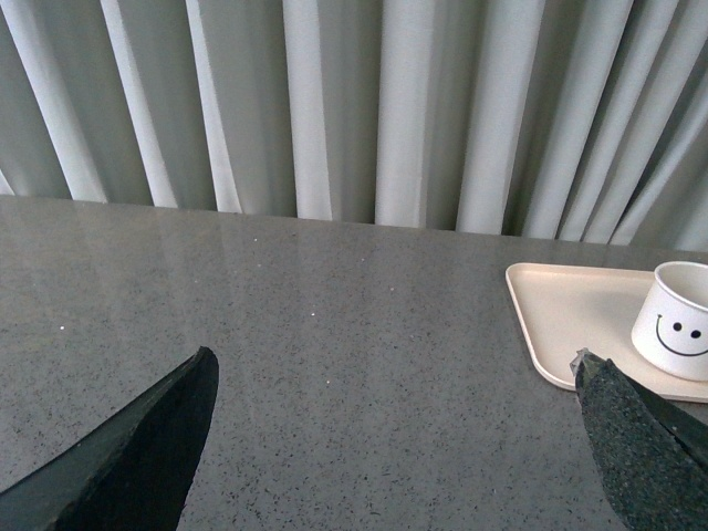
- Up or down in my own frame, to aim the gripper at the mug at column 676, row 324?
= down
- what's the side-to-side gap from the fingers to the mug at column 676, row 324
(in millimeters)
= 290 to the right
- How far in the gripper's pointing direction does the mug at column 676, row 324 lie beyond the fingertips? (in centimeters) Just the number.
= 24.7
